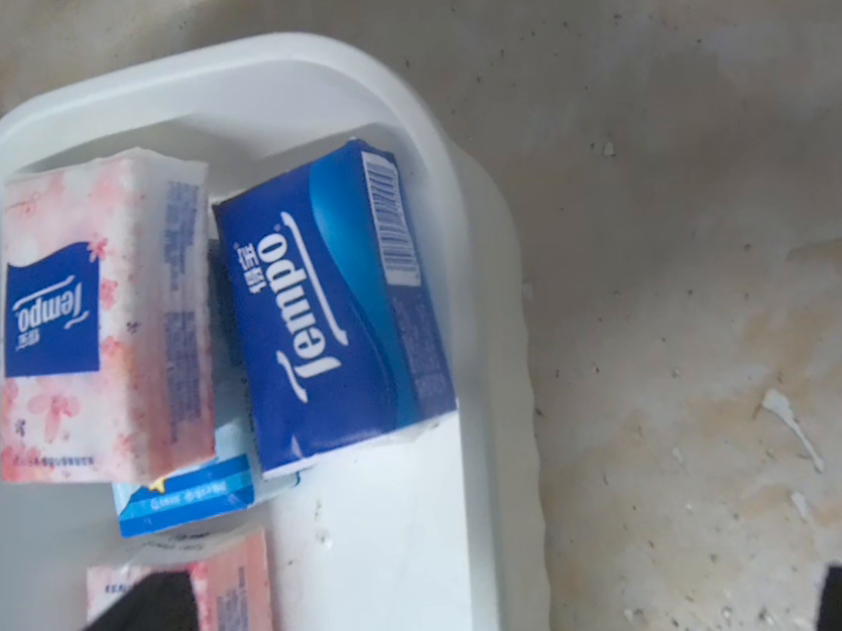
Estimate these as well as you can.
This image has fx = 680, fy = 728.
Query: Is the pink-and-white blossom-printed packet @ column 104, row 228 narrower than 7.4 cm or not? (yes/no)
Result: Yes.
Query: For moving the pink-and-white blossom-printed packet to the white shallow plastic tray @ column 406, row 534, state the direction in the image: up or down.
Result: Down.
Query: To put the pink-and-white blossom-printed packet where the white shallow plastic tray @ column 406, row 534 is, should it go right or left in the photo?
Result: Right.
